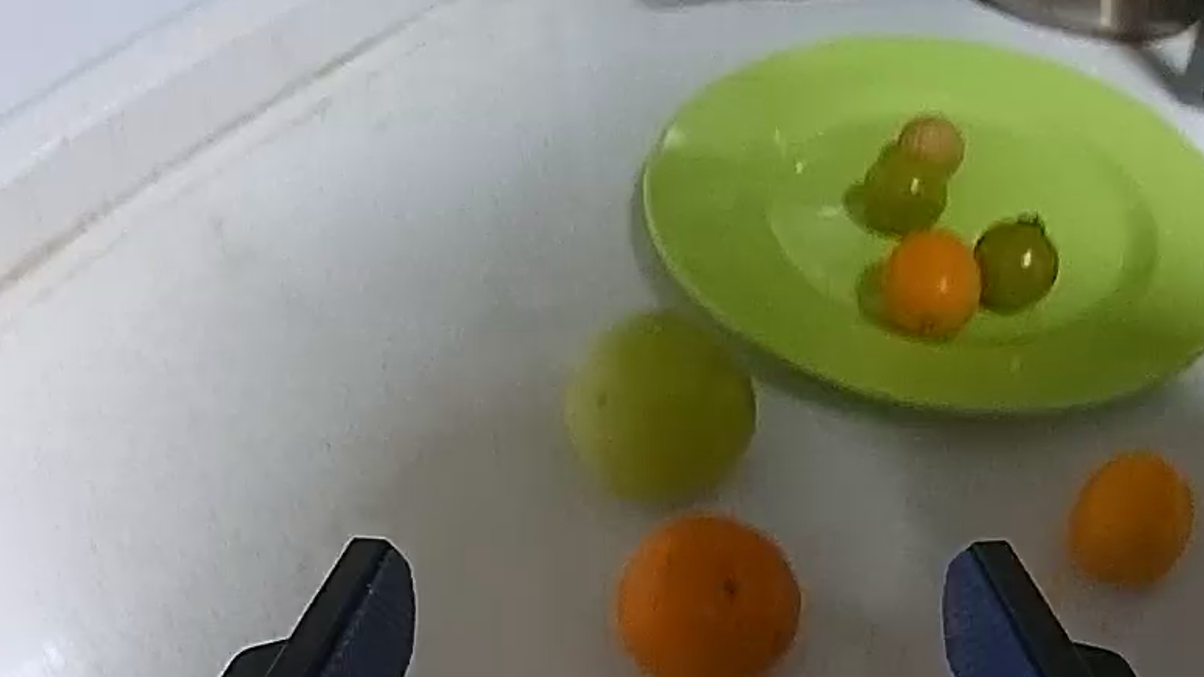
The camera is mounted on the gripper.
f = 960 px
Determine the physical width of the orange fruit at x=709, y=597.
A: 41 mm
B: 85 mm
A
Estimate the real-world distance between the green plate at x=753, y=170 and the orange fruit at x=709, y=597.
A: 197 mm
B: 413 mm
A
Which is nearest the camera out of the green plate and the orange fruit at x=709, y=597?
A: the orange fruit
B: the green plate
A
